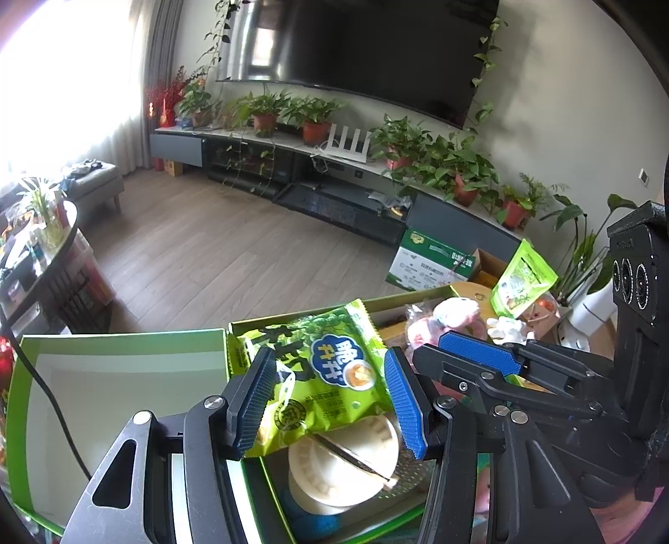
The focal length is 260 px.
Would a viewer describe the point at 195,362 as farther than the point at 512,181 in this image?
No

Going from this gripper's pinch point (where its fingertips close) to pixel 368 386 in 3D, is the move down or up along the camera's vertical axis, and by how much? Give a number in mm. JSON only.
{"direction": "down", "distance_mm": 37}

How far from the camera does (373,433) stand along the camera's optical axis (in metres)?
0.161

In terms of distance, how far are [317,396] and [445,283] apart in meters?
1.057

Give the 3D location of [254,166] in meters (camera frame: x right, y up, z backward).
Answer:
(-0.475, 0.731, -1.406)

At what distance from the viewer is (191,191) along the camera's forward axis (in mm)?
1543

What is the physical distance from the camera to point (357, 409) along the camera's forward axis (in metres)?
0.163

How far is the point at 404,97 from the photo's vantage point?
3.384ft

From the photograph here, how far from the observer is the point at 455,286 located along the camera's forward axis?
2.082 ft

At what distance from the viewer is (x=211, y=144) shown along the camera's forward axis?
4.600 feet

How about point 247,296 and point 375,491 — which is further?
point 247,296

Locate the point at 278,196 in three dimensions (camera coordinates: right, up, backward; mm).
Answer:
(-299, 492, -1337)

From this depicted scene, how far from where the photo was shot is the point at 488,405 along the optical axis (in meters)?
0.086

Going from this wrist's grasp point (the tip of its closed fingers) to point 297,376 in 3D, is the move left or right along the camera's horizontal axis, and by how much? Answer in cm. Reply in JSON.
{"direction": "left", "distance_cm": 2.4}

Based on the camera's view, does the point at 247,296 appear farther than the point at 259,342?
Yes

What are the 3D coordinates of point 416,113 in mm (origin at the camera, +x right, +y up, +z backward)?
(446, 915, -1093)

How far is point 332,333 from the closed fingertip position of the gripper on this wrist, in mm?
76

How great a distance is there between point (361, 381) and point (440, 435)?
11.4 cm

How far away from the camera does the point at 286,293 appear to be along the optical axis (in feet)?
3.517

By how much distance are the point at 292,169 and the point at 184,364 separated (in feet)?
4.433

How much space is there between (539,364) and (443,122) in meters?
1.363

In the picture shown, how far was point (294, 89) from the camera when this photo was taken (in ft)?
3.942

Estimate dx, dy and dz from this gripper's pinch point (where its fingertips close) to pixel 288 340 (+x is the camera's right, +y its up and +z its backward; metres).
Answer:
(-0.034, -0.007, -0.065)

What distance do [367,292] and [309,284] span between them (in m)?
0.267

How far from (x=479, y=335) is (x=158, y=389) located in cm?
35.2

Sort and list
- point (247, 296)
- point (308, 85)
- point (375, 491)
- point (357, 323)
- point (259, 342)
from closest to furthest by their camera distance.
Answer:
point (375, 491), point (259, 342), point (357, 323), point (247, 296), point (308, 85)

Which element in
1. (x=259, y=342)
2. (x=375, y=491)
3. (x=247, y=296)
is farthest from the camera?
(x=247, y=296)
